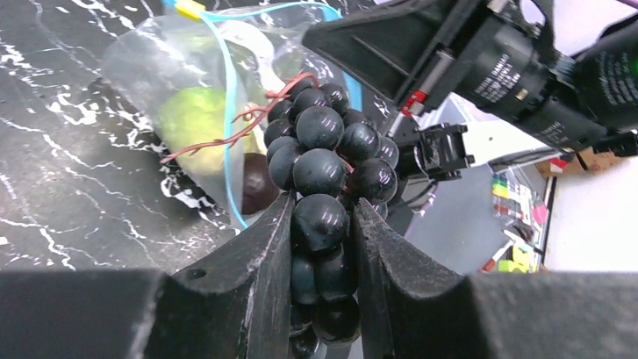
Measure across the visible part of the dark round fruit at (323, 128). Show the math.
True span: about 1.9 cm
Endpoints: (296, 128), (343, 128)
Span in the image = 343 - 296 = 47 px
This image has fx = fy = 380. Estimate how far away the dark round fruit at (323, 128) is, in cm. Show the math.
Distance from the camera = focal length * true span / span in the image = 380 * 1.9 / 47 = 15.4 cm
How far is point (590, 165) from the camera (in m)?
2.825
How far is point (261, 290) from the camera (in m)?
0.074
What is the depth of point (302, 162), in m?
0.138
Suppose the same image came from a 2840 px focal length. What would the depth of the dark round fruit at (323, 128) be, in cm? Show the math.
Distance from the camera = focal length * true span / span in the image = 2840 * 1.9 / 47 = 114.8 cm
